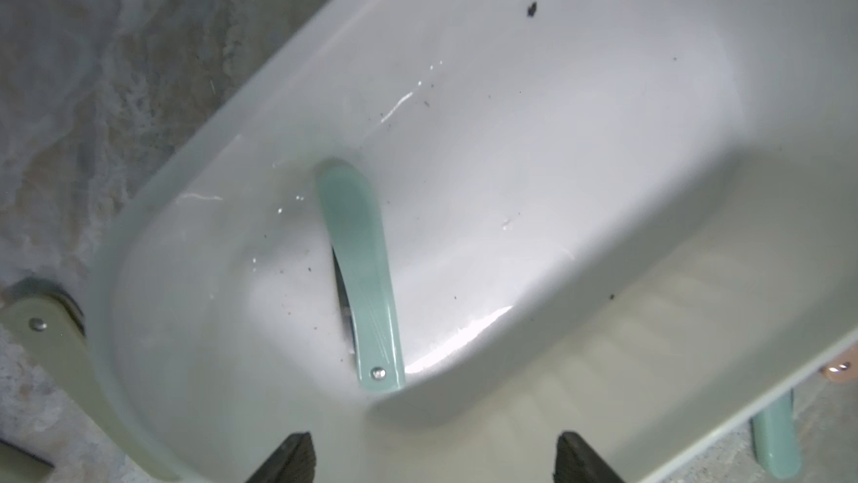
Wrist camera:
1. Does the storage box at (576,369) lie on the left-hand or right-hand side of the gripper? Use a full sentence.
In this image, the storage box at (576,369) sits on the gripper's right.
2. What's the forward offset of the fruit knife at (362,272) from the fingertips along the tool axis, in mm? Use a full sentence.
Depth-wise, along the approach, the fruit knife at (362,272) lies in front of the fingers by 51 millimetres.
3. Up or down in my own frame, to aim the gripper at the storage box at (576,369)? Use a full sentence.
To aim directly at the storage box at (576,369), the end effector must shift, in its own frame, down.
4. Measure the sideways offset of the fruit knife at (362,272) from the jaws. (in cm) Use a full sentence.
The side offset from the fingertips to the fruit knife at (362,272) works out to 2.7 centimetres to the left.
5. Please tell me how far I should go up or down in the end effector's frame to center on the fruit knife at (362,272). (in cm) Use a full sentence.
The up/down offset of the fruit knife at (362,272) from the tool axis, in the gripper's frame, is 2.7 centimetres up.
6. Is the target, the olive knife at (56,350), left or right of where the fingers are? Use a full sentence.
In the photo, the olive knife at (56,350) is found to the left of the gripper.
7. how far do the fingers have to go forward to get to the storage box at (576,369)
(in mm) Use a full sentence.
The approach depth from the fingertips to the storage box at (576,369) is about 65 millimetres.
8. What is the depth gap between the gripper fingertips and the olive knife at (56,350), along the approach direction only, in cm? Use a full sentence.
Measured along the approach axis, the fingertips are short of the olive knife at (56,350) by 5.0 centimetres.
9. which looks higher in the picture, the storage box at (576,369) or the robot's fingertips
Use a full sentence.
In the picture, the storage box at (576,369) appears higher than the robot's fingertips.
